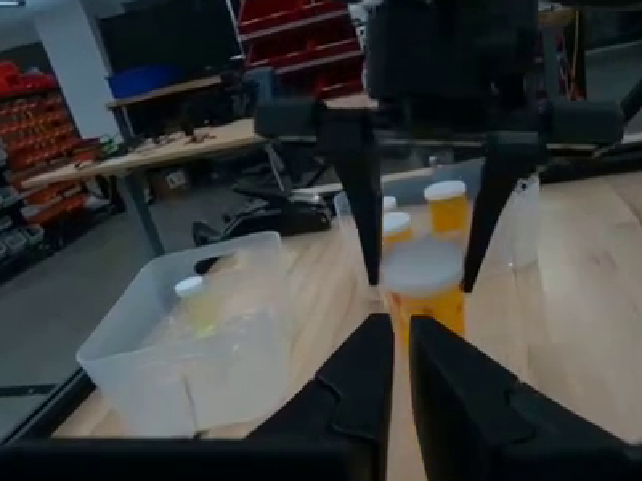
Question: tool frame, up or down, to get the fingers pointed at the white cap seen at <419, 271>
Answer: down

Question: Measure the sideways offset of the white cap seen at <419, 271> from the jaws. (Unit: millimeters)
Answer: right: 20 millimetres

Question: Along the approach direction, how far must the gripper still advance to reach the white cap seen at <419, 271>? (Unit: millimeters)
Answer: approximately 160 millimetres

